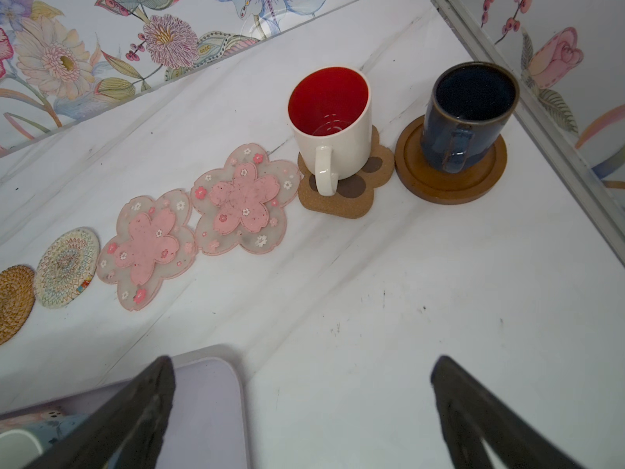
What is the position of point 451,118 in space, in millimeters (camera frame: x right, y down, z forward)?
(112, -88, 213)

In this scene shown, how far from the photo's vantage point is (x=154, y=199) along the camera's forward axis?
368mm

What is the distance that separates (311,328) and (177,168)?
0.290 meters

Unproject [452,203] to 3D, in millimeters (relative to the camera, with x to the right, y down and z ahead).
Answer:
(144, -31, 279)

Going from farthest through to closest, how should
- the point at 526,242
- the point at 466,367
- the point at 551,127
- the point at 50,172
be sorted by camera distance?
1. the point at 50,172
2. the point at 551,127
3. the point at 526,242
4. the point at 466,367

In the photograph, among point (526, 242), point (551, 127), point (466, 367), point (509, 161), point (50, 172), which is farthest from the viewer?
point (50, 172)

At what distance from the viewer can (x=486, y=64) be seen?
22.4 cm

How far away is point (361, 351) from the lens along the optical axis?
25.7cm

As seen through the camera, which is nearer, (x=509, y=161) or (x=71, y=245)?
(x=509, y=161)

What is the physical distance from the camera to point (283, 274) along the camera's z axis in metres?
0.295

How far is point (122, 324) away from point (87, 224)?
0.563 ft

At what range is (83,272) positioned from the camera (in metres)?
0.346

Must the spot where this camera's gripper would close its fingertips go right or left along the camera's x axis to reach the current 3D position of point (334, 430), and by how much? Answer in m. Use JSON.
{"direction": "right", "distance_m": 0.024}

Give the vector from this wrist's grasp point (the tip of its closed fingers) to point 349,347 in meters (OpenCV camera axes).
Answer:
(0.040, 0.055, 0.164)

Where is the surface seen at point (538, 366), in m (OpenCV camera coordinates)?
(0.184, 0.101, 0.229)

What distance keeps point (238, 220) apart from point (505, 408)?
0.977 ft

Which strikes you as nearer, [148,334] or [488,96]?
[488,96]

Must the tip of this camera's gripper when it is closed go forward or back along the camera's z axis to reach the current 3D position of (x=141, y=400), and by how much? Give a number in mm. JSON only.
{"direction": "back", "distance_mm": 20}

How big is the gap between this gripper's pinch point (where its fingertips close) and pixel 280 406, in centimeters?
19.3

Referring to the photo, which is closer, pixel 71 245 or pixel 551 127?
pixel 551 127

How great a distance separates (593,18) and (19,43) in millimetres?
759

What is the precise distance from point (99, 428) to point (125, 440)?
0.012 metres

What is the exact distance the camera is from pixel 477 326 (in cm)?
24.6

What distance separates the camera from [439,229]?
278mm

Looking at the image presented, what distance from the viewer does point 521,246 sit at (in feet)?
0.848

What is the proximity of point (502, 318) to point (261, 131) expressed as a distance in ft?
1.122

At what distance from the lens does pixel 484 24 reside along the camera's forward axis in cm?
39.7
